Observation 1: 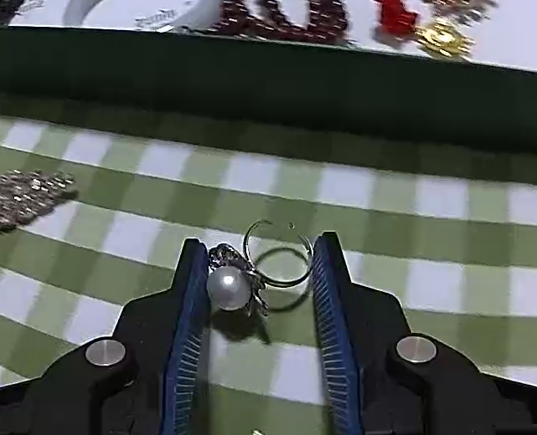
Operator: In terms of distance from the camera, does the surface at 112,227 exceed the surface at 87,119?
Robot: nope
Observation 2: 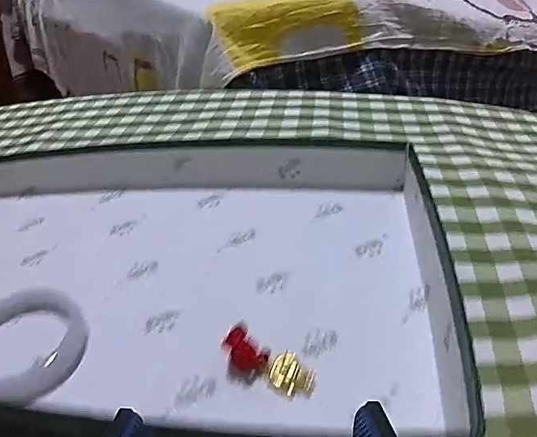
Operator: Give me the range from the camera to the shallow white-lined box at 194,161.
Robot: about 329 mm
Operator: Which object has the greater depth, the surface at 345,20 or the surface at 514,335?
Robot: the surface at 345,20
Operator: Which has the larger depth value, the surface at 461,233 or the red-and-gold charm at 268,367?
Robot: the surface at 461,233
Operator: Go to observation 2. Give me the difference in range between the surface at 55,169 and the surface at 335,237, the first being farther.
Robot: about 57 mm
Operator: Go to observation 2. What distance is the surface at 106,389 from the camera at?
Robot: about 200 mm
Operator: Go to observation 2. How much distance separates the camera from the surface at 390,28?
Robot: about 677 mm
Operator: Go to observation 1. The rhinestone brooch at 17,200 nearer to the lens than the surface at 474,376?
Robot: nope
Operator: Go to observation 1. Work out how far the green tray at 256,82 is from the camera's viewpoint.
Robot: about 148 mm
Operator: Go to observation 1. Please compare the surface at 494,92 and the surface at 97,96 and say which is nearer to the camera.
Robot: the surface at 494,92
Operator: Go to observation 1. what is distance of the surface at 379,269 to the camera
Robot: about 137 mm
